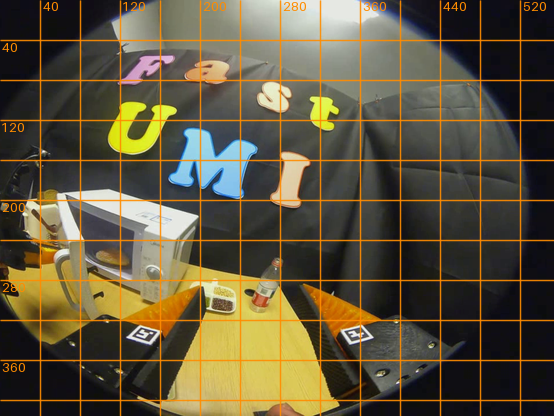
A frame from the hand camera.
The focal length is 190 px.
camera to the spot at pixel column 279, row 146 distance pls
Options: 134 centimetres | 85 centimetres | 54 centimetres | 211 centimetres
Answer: 85 centimetres
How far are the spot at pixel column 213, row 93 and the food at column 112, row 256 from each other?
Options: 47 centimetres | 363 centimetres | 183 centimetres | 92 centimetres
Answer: 92 centimetres
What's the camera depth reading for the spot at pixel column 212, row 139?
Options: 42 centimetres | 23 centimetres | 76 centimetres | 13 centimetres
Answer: 76 centimetres
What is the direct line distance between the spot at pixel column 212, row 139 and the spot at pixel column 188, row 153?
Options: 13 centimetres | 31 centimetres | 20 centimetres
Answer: 13 centimetres
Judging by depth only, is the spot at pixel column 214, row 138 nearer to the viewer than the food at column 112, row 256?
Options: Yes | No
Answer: No
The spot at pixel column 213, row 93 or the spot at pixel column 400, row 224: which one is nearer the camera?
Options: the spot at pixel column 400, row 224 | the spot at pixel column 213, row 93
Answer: the spot at pixel column 400, row 224
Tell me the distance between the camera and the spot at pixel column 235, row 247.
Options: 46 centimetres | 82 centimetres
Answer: 82 centimetres
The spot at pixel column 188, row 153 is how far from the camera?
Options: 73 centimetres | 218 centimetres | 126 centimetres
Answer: 73 centimetres
